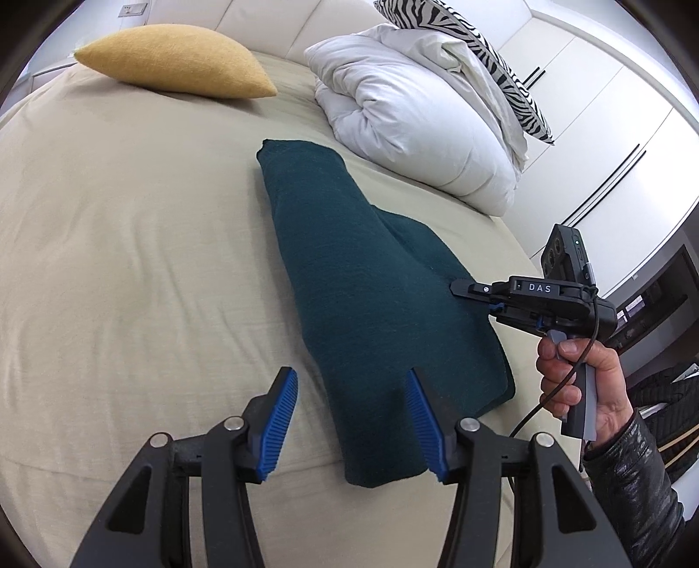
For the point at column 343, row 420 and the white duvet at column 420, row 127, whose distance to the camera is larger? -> That would be the white duvet at column 420, row 127.
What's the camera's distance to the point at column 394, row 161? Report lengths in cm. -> I'd say 44.4 centimeters.
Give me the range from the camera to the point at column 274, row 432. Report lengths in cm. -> The camera is 7.8 centimeters from the point at column 274, row 432.
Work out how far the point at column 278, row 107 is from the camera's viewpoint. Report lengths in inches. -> I'd say 17.6 inches.
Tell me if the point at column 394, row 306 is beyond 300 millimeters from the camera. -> no
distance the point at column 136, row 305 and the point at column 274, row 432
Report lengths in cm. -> Close to 11.7 centimeters.
